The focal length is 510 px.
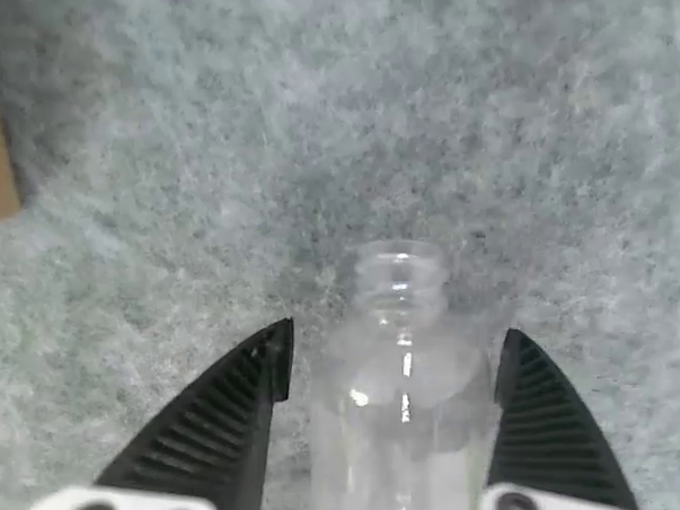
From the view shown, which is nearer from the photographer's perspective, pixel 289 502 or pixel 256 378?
pixel 256 378

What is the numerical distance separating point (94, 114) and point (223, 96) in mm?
31

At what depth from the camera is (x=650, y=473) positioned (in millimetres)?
151

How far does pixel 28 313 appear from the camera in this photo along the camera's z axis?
0.436 ft

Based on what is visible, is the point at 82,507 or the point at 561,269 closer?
the point at 82,507

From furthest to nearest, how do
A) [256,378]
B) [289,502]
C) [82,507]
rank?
[289,502]
[256,378]
[82,507]

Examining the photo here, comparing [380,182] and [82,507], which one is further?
[380,182]

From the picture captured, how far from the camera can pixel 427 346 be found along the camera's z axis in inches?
5.15

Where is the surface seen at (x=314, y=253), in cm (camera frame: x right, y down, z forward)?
(-0.7, 0.0, 13.1)

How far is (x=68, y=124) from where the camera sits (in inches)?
4.82

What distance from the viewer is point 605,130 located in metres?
0.125

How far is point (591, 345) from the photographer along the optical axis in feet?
0.460

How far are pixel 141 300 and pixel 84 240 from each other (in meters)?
0.020

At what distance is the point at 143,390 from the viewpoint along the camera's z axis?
0.456ft

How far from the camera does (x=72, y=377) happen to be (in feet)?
0.450

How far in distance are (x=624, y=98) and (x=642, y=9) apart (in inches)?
0.81

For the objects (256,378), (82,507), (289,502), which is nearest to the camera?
(82,507)

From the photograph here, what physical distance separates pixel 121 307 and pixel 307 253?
50 millimetres

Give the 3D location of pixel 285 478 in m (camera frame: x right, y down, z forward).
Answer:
(-0.016, 0.065, 0.147)

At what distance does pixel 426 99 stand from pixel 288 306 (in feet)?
0.206

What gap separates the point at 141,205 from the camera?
5.00 inches

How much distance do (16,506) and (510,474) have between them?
0.463 feet

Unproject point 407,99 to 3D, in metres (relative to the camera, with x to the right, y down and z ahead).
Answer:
(0.016, -0.037, 0.123)
